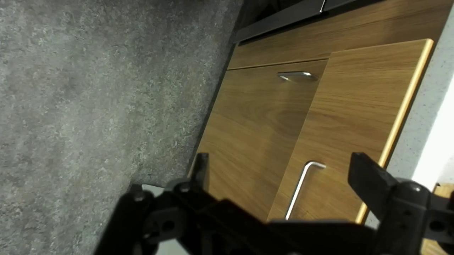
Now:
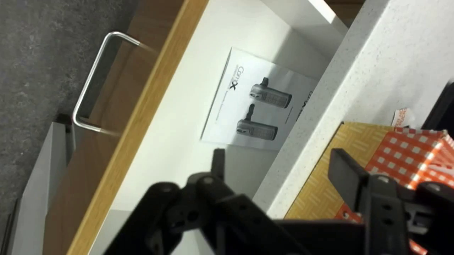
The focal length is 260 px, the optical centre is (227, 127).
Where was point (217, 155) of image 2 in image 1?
on the gripper
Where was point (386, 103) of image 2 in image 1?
out of view
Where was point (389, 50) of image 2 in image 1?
out of view
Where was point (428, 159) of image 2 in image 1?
out of view
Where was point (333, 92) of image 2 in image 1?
[419, 150]
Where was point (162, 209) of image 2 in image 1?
on the gripper
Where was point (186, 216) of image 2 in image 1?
on the gripper
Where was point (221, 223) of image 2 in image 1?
on the gripper
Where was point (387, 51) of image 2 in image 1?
out of view
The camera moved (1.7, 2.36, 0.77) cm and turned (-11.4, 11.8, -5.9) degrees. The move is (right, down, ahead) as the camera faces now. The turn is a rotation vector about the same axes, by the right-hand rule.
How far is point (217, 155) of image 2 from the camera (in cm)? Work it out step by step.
Same point in image 1: it moves with the camera, so can't triangulate
Depth ≈ 15.0 cm
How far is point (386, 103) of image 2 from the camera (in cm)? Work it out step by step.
Same point in image 1: out of view, so can't triangulate
Depth ≈ 34.4 cm
